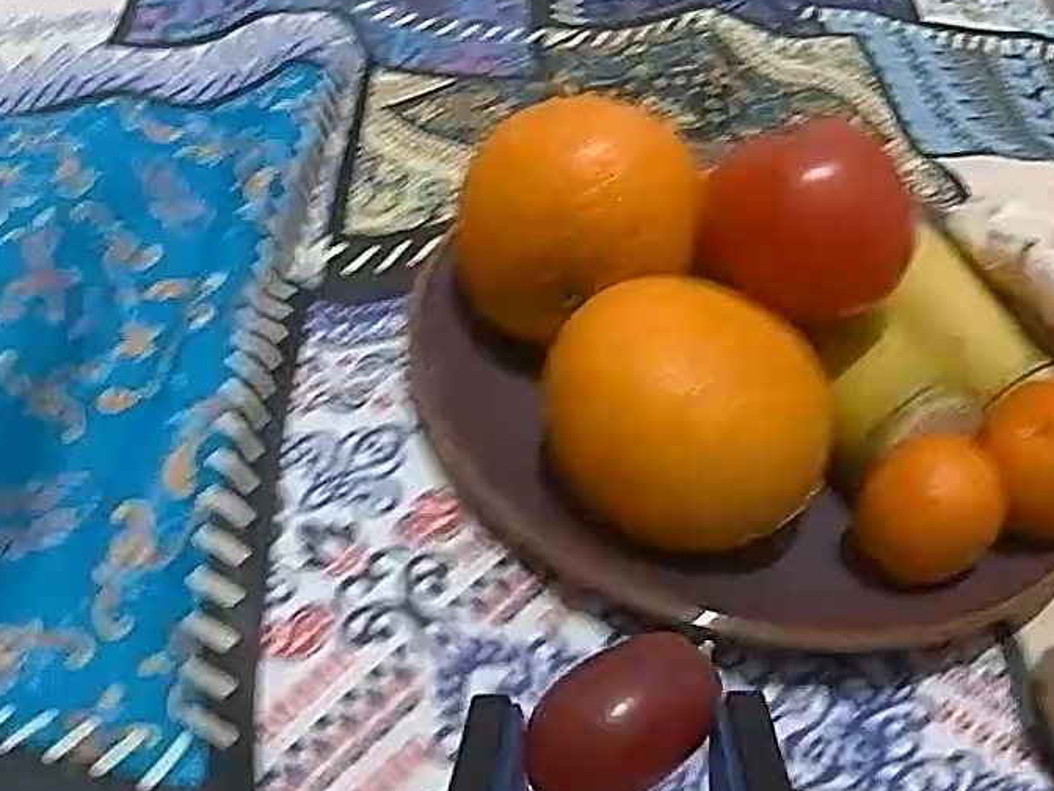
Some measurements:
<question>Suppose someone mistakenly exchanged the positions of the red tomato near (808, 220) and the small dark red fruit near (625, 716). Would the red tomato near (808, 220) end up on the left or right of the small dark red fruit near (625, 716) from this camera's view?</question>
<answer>Left</answer>
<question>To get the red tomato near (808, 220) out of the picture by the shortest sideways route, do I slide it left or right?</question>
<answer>Right</answer>
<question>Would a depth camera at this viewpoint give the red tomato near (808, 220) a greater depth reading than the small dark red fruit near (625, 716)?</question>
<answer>Yes</answer>
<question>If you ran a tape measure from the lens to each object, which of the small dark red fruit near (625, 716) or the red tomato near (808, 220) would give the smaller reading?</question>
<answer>The small dark red fruit</answer>
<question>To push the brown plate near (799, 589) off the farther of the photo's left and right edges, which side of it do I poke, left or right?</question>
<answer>Right</answer>
